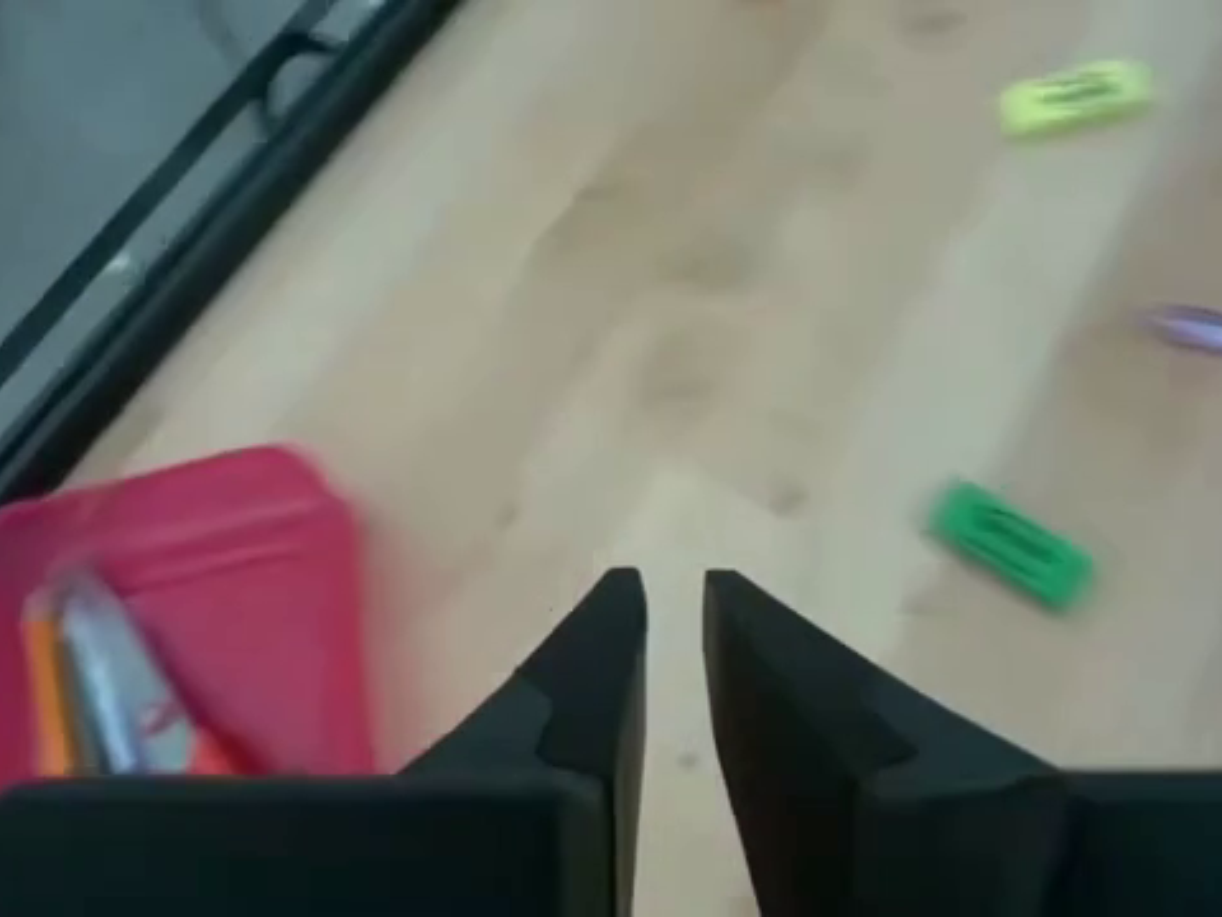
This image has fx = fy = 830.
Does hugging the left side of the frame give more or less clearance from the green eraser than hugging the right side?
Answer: More.
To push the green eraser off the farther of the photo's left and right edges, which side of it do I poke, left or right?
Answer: Right.
